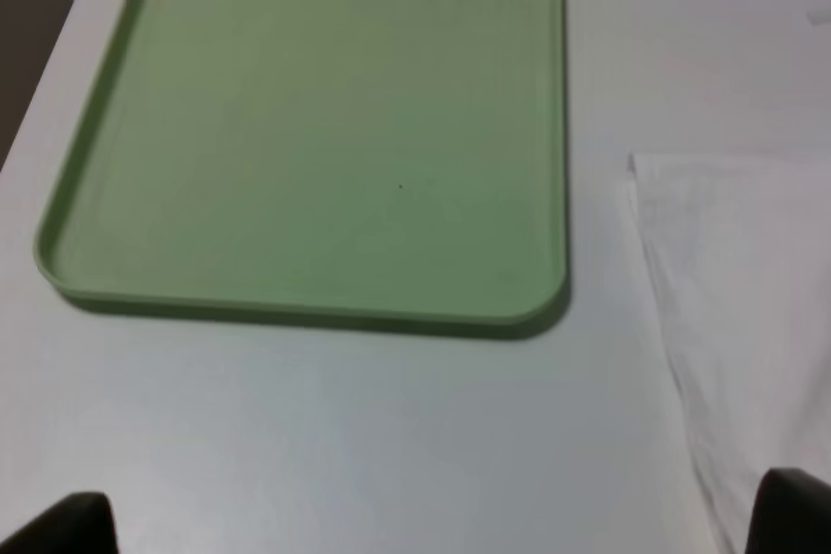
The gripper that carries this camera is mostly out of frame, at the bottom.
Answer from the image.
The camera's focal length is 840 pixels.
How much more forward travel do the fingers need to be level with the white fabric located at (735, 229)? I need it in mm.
271

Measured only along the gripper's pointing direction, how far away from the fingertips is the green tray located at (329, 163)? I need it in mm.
304

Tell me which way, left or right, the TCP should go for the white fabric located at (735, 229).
right

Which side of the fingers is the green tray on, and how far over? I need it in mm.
left: 36

